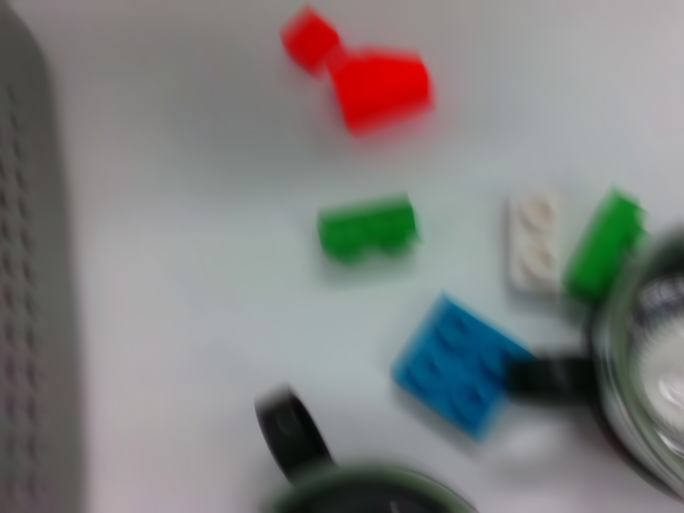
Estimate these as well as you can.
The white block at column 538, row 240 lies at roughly 8.6 inches from the camera.
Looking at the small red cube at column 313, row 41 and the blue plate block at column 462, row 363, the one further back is the small red cube.
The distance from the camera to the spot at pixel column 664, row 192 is 8.8 inches.
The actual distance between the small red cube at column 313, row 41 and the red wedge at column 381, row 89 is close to 1.4 inches.
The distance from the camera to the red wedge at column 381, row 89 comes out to 9.2 inches.
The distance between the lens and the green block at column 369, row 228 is 8.6 inches.
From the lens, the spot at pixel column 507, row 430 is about 8.3 inches away.
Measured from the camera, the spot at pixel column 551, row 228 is 8.6 inches away.
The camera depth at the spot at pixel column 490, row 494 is 8.1 inches.
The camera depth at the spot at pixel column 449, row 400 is 8.1 inches.
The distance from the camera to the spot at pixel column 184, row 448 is 8.6 inches.
